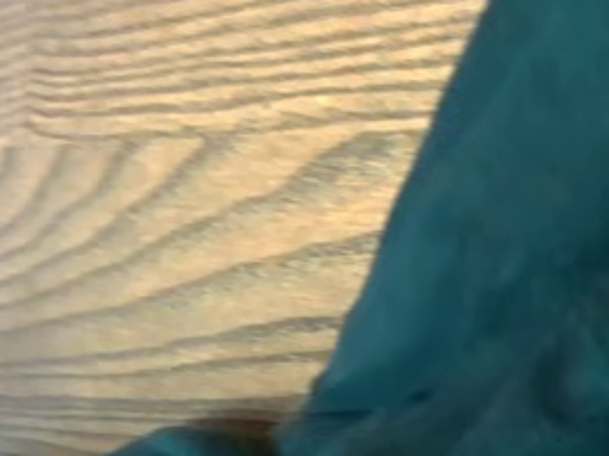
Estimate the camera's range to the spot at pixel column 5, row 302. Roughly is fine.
Around 26 cm.
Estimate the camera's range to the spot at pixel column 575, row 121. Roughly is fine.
Around 11 cm.
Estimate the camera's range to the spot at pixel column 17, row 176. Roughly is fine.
Around 25 cm.
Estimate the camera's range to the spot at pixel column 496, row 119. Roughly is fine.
Around 12 cm.
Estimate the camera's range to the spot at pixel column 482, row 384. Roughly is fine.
Around 11 cm.
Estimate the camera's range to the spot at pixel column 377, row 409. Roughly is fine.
Around 13 cm.
